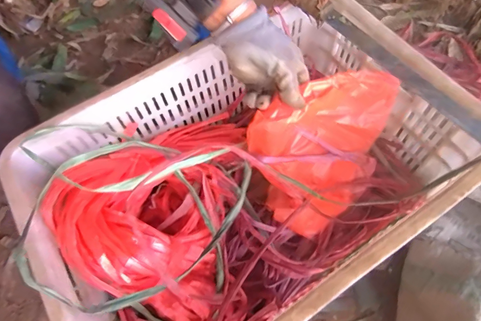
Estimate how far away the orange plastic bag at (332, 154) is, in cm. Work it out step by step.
Edge pixels: (316, 79), (316, 235)
True size: about 22.0 cm
Size in pixels = 235 - 79 = 156 px
Focal length: about 330 px
Distance from the camera = focal length * true size / size in pixels = 330 * 22.0 / 156 = 46.5 cm
